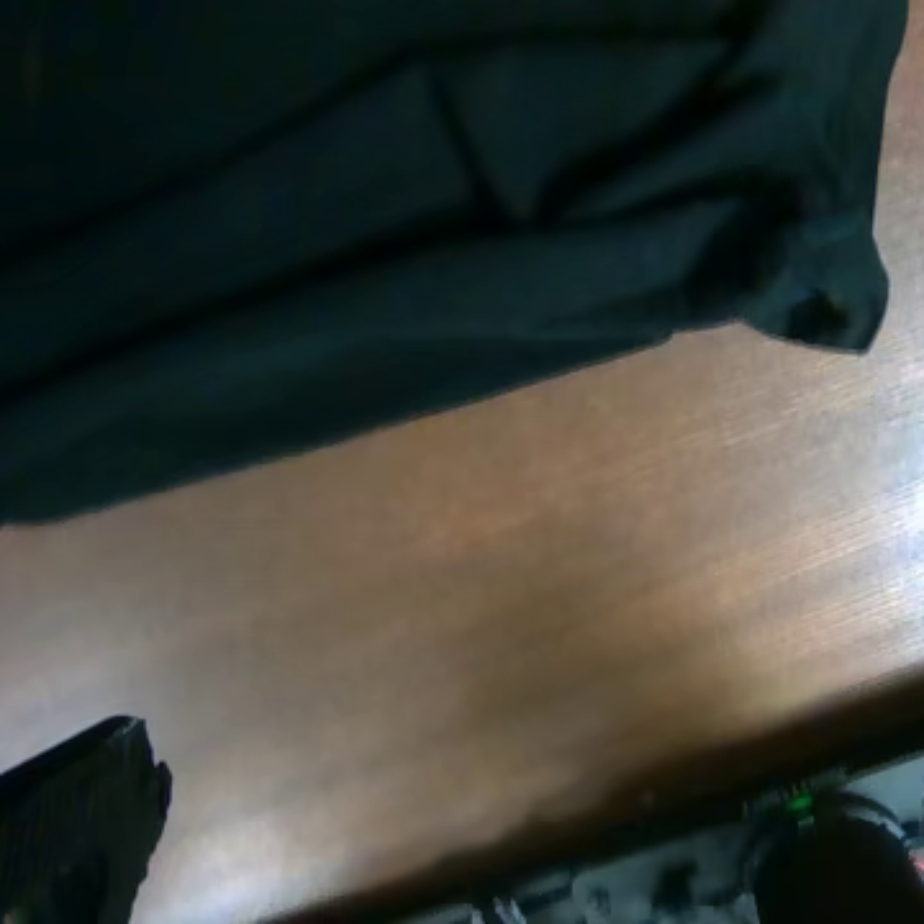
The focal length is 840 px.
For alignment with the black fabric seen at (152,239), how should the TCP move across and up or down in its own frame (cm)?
Just 14.2 centimetres left and 1.9 centimetres up.
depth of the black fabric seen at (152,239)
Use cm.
Roughly 29.8 centimetres from the viewpoint.
